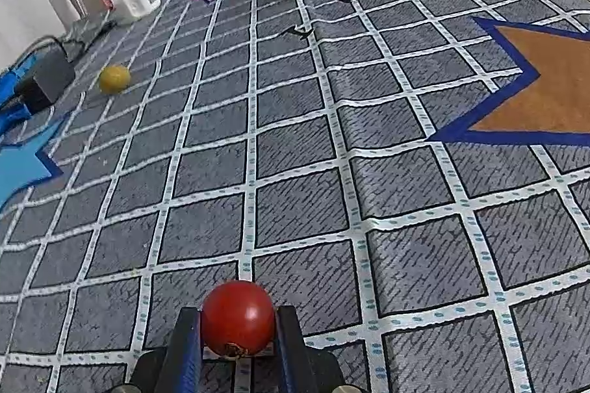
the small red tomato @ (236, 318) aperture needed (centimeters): 2.1
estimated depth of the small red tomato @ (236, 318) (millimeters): 109
